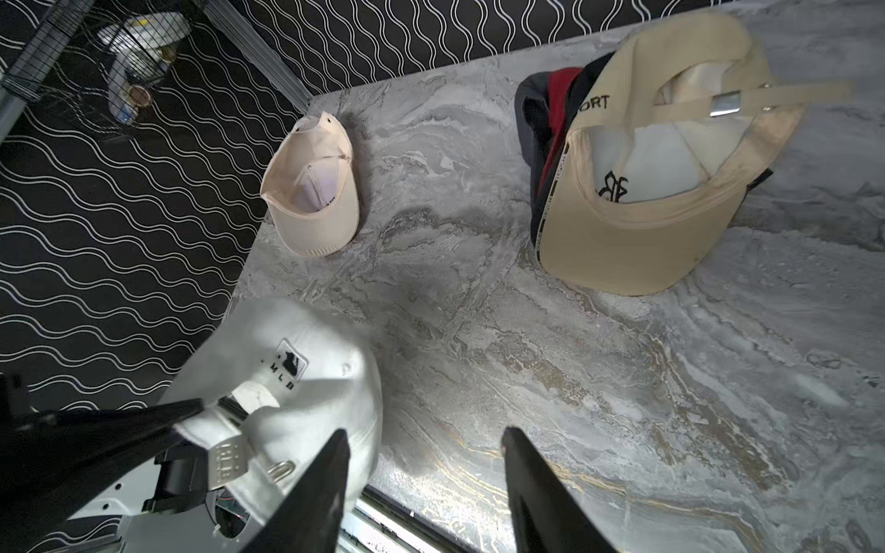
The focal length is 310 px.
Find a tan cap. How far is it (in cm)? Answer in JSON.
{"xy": [309, 187], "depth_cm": 70.1}
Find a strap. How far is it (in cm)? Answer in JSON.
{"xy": [751, 102], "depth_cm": 28.5}
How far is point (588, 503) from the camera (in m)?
0.321
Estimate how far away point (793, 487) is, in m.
0.267
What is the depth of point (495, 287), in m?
0.445
